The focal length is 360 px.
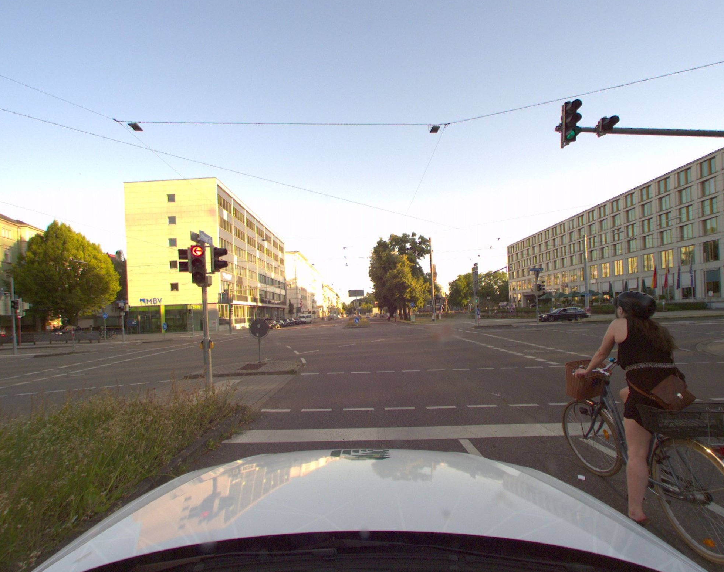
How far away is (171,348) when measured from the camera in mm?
20802

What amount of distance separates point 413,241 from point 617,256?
42968 millimetres

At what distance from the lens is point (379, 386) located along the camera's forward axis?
25.2 ft

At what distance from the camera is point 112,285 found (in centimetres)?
5278

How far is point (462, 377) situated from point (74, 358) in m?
19.3

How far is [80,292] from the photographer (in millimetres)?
47179

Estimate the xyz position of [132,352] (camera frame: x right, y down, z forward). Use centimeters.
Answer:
(-1262, 364, 1922)

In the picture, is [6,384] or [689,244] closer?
[6,384]

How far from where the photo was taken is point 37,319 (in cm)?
5109

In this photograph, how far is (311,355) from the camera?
14.1 m

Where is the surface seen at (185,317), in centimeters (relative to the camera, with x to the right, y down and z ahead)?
(-2445, 436, 4883)

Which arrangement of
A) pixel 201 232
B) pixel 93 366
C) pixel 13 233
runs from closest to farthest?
pixel 201 232 → pixel 93 366 → pixel 13 233

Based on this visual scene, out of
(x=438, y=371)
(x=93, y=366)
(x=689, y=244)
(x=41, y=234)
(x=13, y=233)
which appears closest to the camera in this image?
(x=438, y=371)

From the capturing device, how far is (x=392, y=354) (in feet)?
45.1

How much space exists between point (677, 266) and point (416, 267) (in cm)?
4280

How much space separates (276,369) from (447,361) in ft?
17.8

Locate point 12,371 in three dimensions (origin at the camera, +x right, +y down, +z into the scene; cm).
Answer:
(-1432, 345, 1418)

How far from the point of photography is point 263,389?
7.41m

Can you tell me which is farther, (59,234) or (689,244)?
(689,244)

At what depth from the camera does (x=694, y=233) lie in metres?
58.5

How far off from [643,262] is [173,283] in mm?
81927

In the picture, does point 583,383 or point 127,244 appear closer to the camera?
point 583,383

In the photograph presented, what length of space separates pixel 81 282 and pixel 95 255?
4594 millimetres
